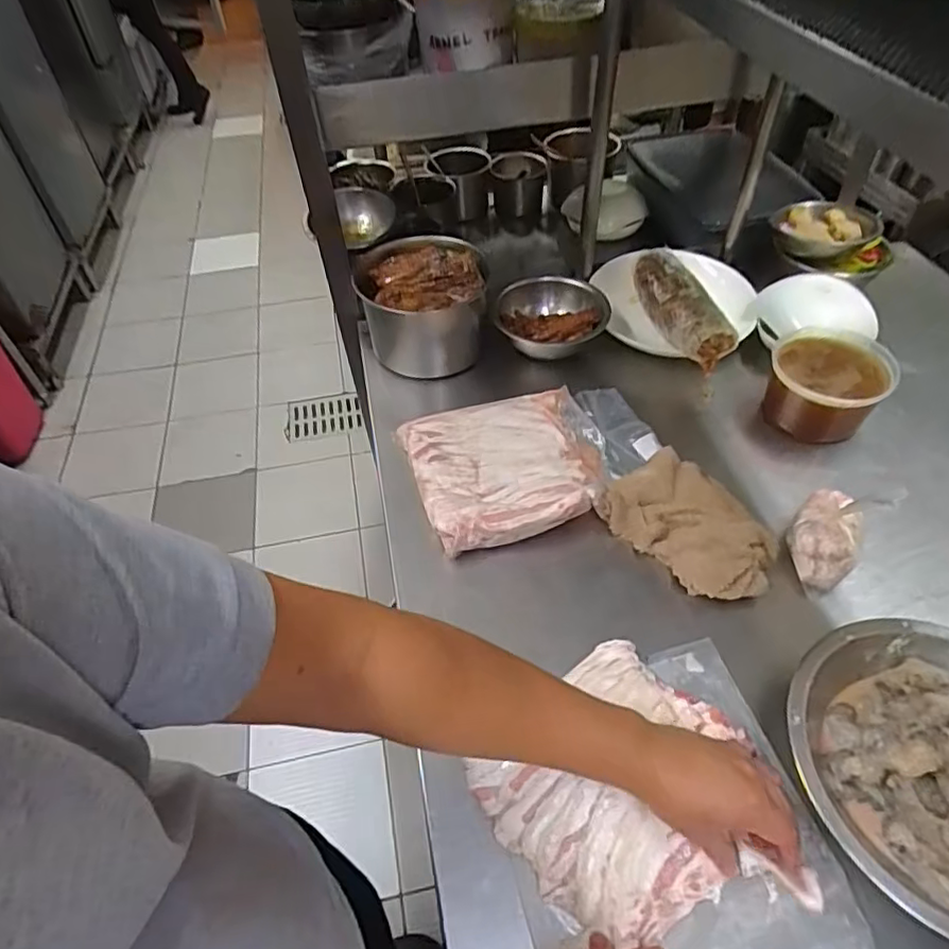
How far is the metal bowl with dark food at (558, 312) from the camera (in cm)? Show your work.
Endpoints: (494, 318), (610, 318)
True span ≈ 17.7 cm
Apparent span = 610 - 494 = 116 px
Focal length ≈ 610 px
Depth = focal length · true span / apparent span = 610 · 17.7 / 116 = 93.1 cm
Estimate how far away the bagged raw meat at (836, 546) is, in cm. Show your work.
Endpoints: (884, 491), (809, 594)
True span ≈ 13.5 cm
Apparent span = √((884 - 809)² + (594 - 491)²) = 127 px
Depth = focal length · true span / apparent span = 610 · 13.5 / 127 = 64.8 cm
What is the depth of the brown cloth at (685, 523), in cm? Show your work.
Endpoints: (617, 478), (764, 593)
True span ≈ 21.5 cm
Apparent span = √((764 - 617)² + (593 - 478)²) = 187 px
Depth = focal length · true span / apparent span = 610 · 21.5 / 187 = 70.1 cm
